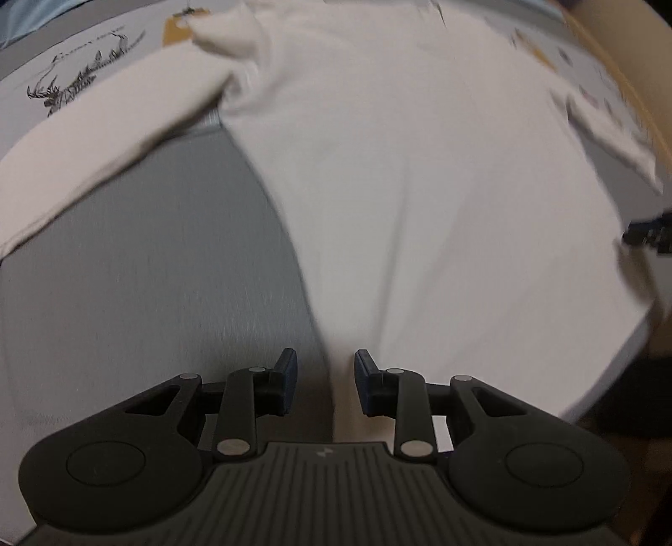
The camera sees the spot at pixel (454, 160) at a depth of 25.8 cm.
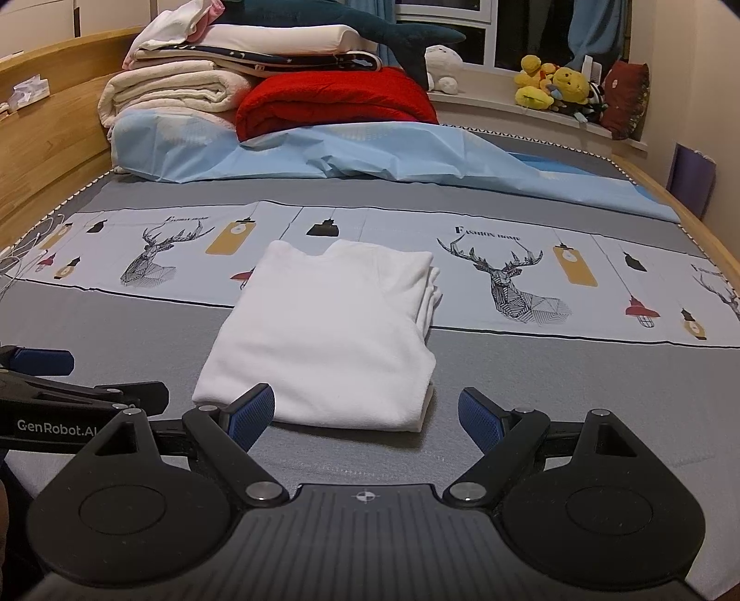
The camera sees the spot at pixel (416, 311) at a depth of 38.4 cm.
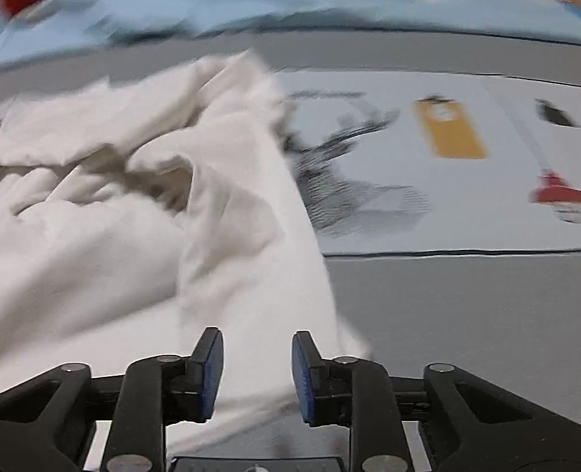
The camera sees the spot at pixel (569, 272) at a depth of 31.5 cm.
